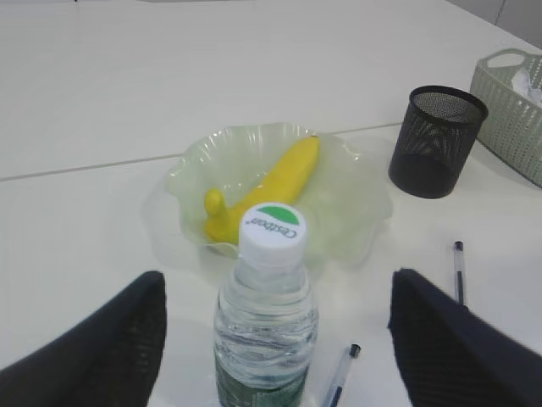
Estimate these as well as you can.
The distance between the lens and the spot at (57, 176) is 47.2 cm.
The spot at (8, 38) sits 73.1 cm from the camera.
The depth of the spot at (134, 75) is 66.2 cm.
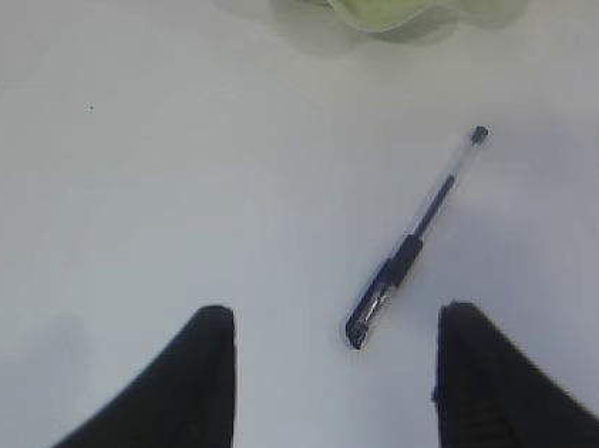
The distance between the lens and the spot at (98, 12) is 45.5 cm.
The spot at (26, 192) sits 40.6 cm from the camera.
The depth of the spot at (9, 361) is 36.9 cm.
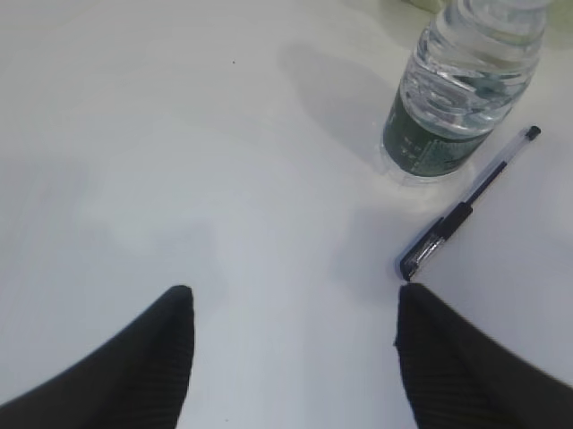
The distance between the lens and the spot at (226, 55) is 35.8 cm.
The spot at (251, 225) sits 31.1 cm from the camera.
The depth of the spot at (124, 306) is 29.5 cm.
